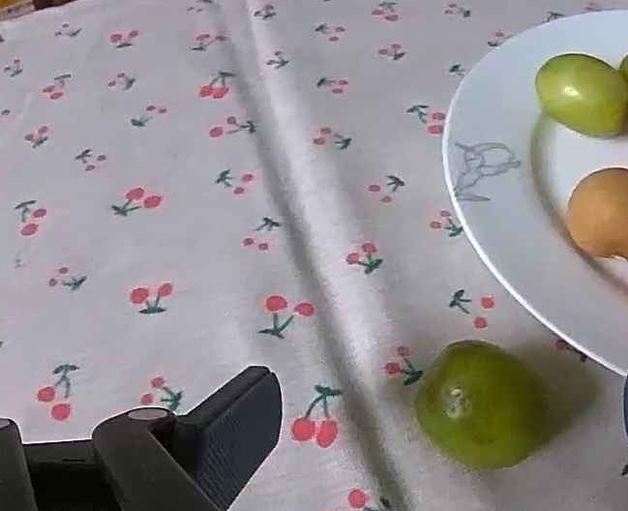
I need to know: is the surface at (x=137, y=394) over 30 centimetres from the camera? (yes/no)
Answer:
no
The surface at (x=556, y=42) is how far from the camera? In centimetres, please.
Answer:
26.9
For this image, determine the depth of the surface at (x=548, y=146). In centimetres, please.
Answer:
23.8
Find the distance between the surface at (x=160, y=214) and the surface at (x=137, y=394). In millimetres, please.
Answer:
70
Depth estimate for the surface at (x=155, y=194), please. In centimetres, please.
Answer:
24.9
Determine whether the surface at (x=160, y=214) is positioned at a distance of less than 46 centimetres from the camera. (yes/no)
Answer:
yes
